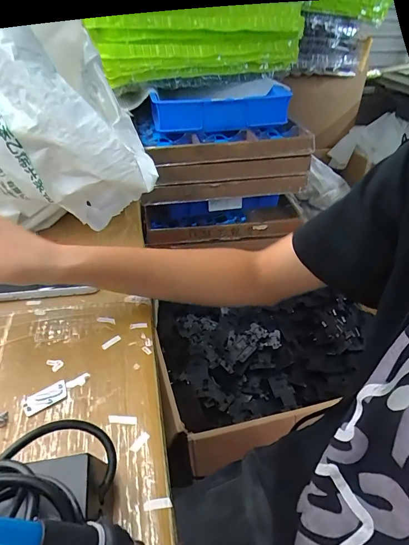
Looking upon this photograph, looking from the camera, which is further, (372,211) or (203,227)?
(203,227)

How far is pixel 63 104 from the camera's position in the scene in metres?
0.378

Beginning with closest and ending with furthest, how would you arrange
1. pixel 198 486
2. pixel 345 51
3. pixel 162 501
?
pixel 162 501 < pixel 198 486 < pixel 345 51

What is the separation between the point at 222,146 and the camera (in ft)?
2.972

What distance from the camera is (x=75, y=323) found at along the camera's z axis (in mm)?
363

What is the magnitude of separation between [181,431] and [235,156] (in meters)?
0.661

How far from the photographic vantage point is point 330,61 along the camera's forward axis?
5.250ft

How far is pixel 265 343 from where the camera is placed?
814 mm

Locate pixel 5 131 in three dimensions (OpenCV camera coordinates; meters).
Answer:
(-0.210, -0.149, 0.373)

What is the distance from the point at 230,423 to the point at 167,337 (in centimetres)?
31.2

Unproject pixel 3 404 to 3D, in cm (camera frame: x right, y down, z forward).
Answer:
(-16.5, 10.9, 29.0)

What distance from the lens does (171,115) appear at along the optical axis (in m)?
0.895

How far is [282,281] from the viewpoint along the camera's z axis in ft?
1.224

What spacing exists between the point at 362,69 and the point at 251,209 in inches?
46.48

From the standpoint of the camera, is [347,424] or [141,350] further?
[141,350]

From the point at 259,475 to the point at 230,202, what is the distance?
2.385 ft

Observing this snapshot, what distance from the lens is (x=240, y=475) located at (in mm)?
455

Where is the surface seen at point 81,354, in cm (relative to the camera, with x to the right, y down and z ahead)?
(-11.7, 7.8, 33.6)

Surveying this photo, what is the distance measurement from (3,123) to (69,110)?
0.068 m

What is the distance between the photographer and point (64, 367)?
12.71 inches

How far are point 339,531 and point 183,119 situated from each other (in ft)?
2.888

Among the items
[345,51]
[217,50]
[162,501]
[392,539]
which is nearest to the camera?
[162,501]

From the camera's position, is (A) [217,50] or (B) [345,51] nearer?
(A) [217,50]
